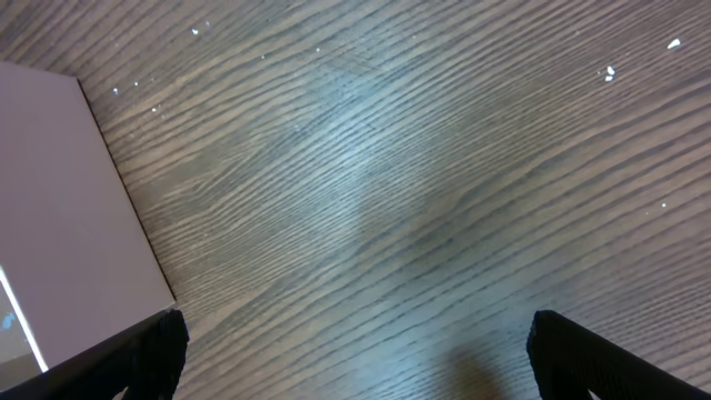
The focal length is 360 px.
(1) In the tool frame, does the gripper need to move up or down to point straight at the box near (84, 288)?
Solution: down
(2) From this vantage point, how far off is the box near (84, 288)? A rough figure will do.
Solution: around 211 millimeters
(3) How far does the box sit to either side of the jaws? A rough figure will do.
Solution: left 159 millimeters
